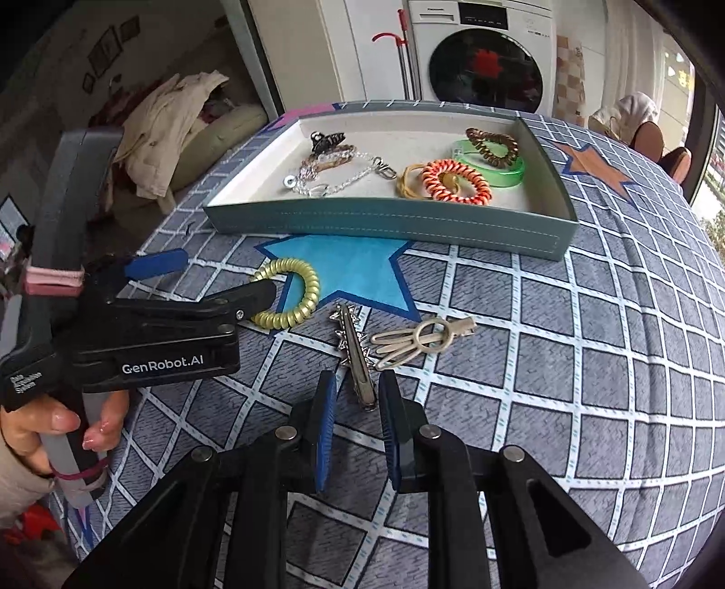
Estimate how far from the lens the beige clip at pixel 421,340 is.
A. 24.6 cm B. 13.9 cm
B.
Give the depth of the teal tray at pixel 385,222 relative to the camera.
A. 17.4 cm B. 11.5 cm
A.
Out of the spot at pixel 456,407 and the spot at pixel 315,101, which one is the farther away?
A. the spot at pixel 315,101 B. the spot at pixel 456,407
A.
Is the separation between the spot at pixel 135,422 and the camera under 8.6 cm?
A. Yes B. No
B.
